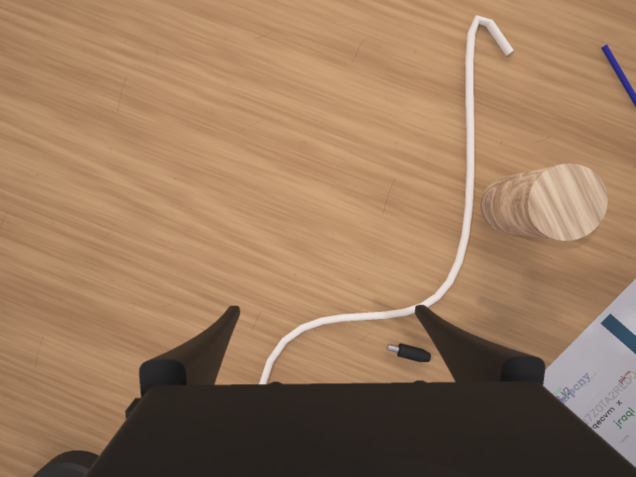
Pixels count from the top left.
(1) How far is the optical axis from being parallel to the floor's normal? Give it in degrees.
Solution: 5°
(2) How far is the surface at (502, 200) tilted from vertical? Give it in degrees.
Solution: 0°
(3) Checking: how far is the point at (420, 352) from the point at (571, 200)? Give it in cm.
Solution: 16.8 centimetres
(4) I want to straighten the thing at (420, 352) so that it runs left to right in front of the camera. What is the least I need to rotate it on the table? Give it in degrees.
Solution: 14°
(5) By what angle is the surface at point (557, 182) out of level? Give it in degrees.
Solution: 0°
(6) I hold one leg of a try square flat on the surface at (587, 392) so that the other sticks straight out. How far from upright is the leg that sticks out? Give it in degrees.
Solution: 0°
